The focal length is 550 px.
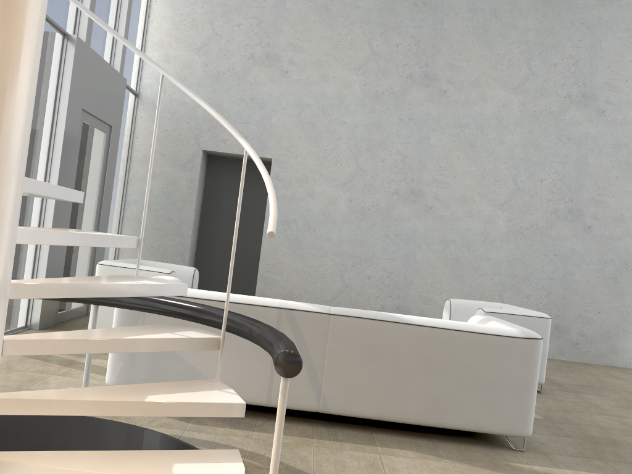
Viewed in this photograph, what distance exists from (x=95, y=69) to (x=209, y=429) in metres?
4.02

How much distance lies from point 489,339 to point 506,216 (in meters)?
4.10

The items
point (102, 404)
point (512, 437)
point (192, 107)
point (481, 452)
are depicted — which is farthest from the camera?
point (192, 107)

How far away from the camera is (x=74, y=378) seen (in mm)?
3616

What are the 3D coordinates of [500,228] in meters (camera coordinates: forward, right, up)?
(7.00, 2.36, 0.11)

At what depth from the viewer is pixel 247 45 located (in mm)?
7007

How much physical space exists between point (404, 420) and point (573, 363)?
4.46m

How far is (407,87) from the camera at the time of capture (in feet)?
23.0

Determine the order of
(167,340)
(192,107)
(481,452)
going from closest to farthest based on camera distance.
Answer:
(167,340) → (481,452) → (192,107)

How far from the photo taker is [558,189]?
701 cm

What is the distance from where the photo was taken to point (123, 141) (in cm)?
677

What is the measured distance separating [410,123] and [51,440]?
547cm

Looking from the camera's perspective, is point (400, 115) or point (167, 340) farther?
point (400, 115)

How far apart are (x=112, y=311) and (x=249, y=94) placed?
350cm

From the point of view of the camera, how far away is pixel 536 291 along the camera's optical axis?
22.9ft

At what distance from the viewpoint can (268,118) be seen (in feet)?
23.0

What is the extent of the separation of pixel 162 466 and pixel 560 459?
2.37 meters

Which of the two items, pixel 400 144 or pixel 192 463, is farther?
pixel 400 144

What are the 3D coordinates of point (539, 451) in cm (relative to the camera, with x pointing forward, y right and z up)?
(331, 135, -130)

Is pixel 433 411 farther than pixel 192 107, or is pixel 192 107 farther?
pixel 192 107

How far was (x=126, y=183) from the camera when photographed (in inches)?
274

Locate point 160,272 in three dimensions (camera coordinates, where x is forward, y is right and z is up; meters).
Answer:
(4.66, -1.33, -0.30)

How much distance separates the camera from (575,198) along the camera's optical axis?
701 centimetres
